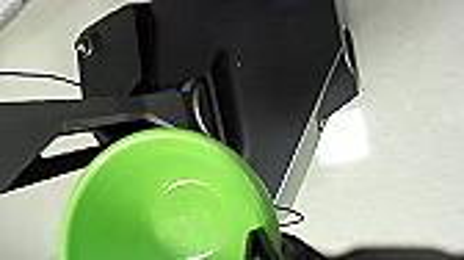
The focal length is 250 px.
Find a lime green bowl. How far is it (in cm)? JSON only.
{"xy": [169, 200], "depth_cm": 18.2}
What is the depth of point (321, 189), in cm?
73.5
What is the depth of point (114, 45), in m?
0.62
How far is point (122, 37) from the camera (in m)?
0.61
